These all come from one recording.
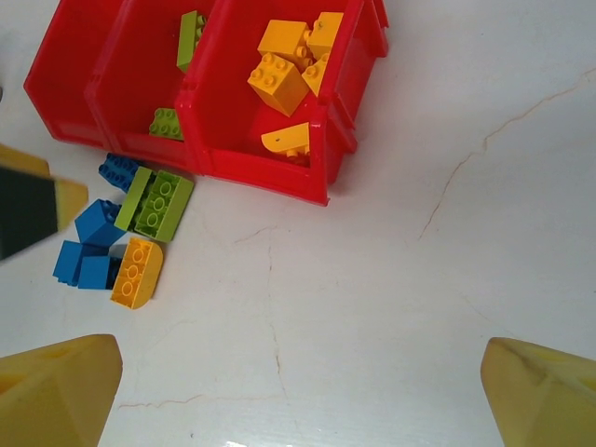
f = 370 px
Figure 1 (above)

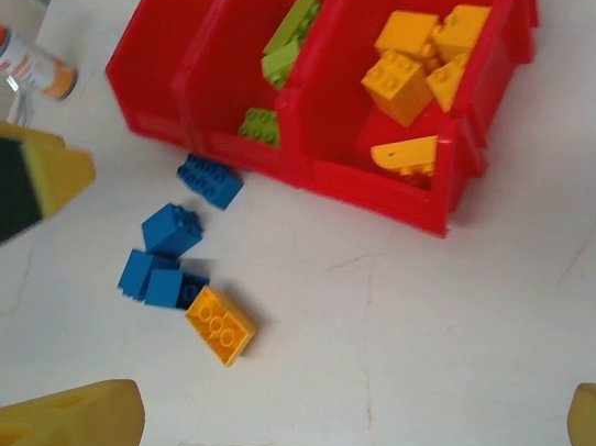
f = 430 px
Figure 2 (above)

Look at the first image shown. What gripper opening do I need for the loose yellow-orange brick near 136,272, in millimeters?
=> roughly 38mm
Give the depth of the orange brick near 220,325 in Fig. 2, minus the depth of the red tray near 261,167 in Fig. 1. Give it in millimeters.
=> 60mm
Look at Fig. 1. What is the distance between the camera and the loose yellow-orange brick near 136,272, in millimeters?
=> roughly 344mm
